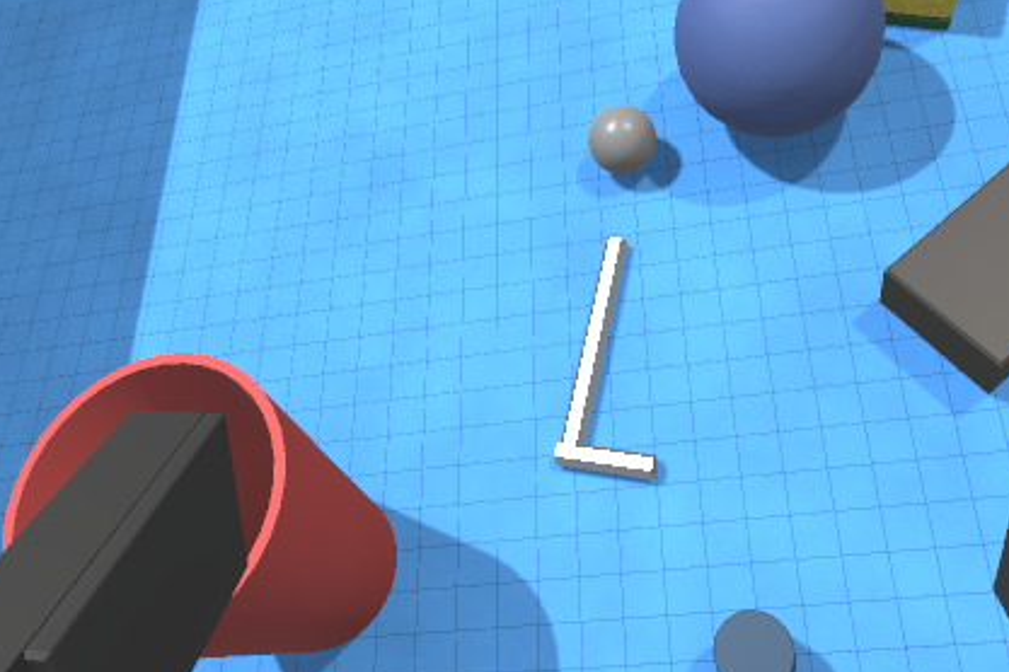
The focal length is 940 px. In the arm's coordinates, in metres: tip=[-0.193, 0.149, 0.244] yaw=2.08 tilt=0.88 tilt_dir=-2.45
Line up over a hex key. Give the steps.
Hex key: at (589, 378)
Where the gripper would land if lowered vertically: (731, 651)
Offset right in the image ≈ -0.046 m
Offset up in the image ≈ 0.091 m
Image right, in the arm's axes = (cos(yaw), sin(yaw)) = (cos(2.08), sin(2.08)) = (-0.487, 0.873)
Image up, in the arm's axes = (-sin(yaw), cos(yaw)) = (-0.873, -0.487)
Move = offset right · image right + offset up · image up = -0.046 · (-0.487, 0.873) + 0.091 · (-0.873, -0.487) = (-0.057, -0.084) m
New position = tip + move = (-0.193, 0.149) + (-0.057, -0.084) = (-0.250, 0.065) m
Length of the move = √((-0.057)² + (-0.084)²) = 0.102 m
Lined up already (within 0.02 m)? 0.102 ≥ 0.02, so no
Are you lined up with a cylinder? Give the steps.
Cylinder: at (756, 653)
Where the gripper would land if lowered vertically: (731, 651)
Offset right in the image ≈ 0.007 m
Offset up in the image ≈ 0.000 m
Image right, in the arm's axes = (cos(yaw), sin(yaw)) = (cos(2.08), sin(2.08)) = (-0.487, 0.873)
Image up, in the arm's axes = (-sin(yaw), cos(yaw)) = (-0.873, -0.487)
Move = offset right · image right + offset up · image up = 0.007 · (-0.487, 0.873) + 0.000 · (-0.873, -0.487) = (-0.003, 0.006) m
New position = tip + move = (-0.193, 0.149) + (-0.003, 0.006) = (-0.196, 0.155) m
Length of the move = √((-0.003)² + 0.006²) = 0.007 m
Lined up (within 0.02 m)? 0.007 < 0.02, so yes
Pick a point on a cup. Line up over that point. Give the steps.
Cup: at (310, 523)
Where the gripper would land if lowered vertically: (731, 651)
Offset right in the image ≈ -0.104 m
Offset up in the image ≈ 0.025 m
Image right, in the arm's axes = (cos(yaw), sin(yaw)) = (cos(2.08), sin(2.08)) = (-0.487, 0.873)
Image up, in the arm's axes = (-sin(yaw), cos(yaw)) = (-0.873, -0.487)
Move = offset right · image right + offset up · image up = -0.104 · (-0.487, 0.873) + 0.025 · (-0.873, -0.487) = (0.029, -0.103) m
New position = tip + move = (-0.193, 0.149) + (0.029, -0.103) = (-0.164, 0.046) m
Length of the move = √(0.029² + (-0.103)²) = 0.107 m
Lined up already (within 0.02 m)? 0.107 ≥ 0.02, so no
